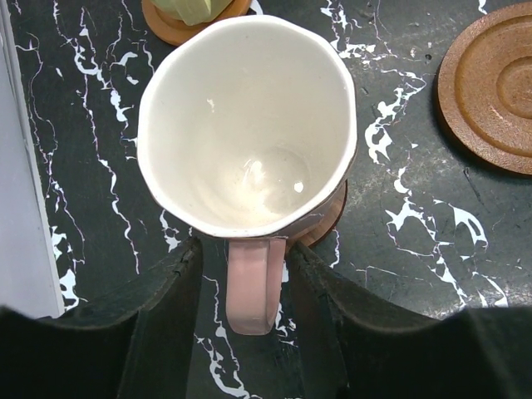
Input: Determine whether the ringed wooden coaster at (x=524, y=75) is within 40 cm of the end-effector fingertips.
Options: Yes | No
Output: Yes
